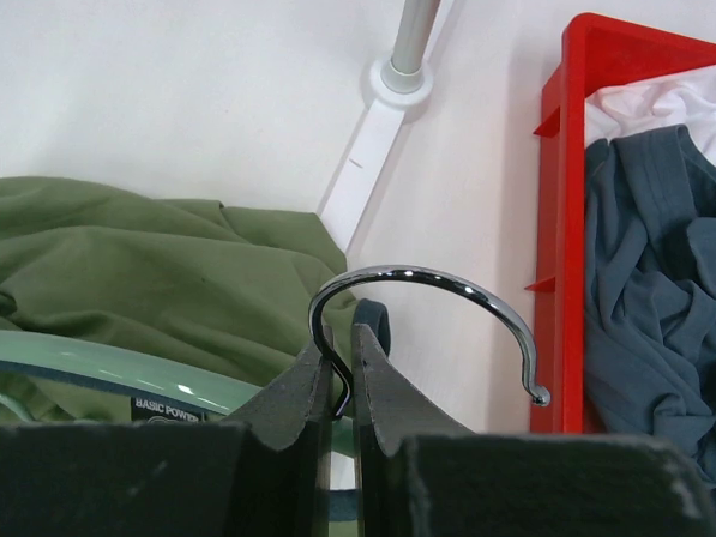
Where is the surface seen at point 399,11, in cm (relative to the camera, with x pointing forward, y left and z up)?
(44.3, -3.9, 24.3)

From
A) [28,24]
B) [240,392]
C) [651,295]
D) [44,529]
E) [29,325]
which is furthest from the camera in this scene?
[28,24]

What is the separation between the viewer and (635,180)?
1.109 ft

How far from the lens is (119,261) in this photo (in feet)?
0.99

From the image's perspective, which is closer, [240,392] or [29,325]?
[240,392]

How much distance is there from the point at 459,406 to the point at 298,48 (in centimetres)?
33.4

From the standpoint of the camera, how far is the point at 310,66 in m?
0.41

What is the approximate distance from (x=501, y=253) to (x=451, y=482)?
38.2 centimetres

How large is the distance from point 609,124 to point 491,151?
102mm

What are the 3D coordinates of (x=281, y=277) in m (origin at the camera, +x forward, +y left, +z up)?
(0.307, 0.050, -0.006)

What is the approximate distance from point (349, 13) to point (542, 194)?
9.52 inches

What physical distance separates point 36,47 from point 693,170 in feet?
1.72

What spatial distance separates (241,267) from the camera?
302mm

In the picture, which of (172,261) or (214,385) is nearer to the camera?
(214,385)

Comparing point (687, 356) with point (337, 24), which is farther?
point (337, 24)

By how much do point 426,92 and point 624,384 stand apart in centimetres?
26.5

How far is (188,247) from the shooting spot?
30.4cm

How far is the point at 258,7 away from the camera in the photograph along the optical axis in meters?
0.42

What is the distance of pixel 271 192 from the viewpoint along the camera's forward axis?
1.243 ft

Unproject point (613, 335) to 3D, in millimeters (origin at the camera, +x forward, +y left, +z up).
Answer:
(293, -160, -42)

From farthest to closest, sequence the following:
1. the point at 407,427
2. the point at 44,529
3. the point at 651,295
the point at 651,295 > the point at 407,427 > the point at 44,529

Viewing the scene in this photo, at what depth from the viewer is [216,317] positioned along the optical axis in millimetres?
304

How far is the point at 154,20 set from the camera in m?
0.40
